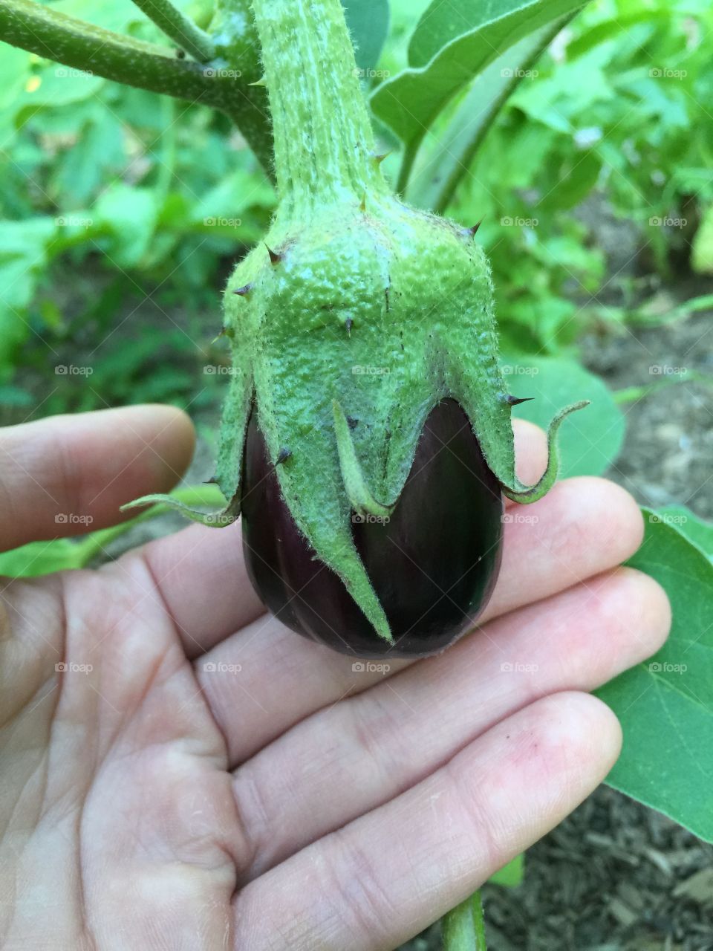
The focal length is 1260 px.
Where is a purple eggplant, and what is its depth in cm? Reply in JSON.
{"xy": [392, 552], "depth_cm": 22.7}
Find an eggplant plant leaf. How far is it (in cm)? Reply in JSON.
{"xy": [475, 121], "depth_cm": 29.3}
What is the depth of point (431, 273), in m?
0.228
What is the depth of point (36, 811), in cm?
26.9
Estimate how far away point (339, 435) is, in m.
0.221
